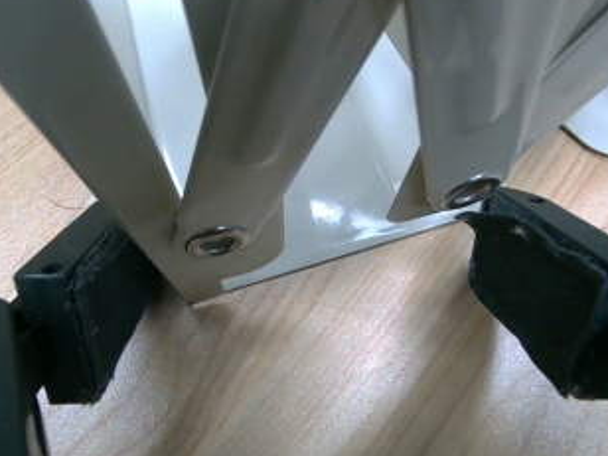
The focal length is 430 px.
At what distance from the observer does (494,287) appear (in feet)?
0.292

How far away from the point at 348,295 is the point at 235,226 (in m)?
0.045

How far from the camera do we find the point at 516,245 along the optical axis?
0.267 feet

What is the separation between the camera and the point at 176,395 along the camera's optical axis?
0.089 metres

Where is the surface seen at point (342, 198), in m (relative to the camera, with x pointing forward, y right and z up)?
(0.110, 0.010, 0.008)

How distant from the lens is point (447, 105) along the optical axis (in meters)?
0.052

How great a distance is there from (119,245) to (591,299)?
7.7 cm

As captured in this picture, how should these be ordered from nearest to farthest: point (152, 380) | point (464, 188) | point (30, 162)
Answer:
point (464, 188), point (152, 380), point (30, 162)

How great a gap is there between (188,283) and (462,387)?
62mm

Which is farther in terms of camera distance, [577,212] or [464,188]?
[577,212]

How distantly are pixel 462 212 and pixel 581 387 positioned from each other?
0.043 meters

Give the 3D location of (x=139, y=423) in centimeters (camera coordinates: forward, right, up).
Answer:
(8.6, -3.4, -4.0)

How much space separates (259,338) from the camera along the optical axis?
0.095m

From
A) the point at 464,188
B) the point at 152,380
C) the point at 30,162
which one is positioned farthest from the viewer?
the point at 30,162

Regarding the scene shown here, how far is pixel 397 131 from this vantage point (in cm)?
11.9

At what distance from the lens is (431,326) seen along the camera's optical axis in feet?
0.320

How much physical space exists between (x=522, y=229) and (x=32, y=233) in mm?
109

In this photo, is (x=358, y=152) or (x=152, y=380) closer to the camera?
(x=152, y=380)

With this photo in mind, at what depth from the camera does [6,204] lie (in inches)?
4.13

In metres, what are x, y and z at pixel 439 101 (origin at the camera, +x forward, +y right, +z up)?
(0.051, 0.016, 0.015)

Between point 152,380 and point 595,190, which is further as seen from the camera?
point 595,190

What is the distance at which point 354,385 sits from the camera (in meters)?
0.092

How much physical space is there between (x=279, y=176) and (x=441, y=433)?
0.218 feet
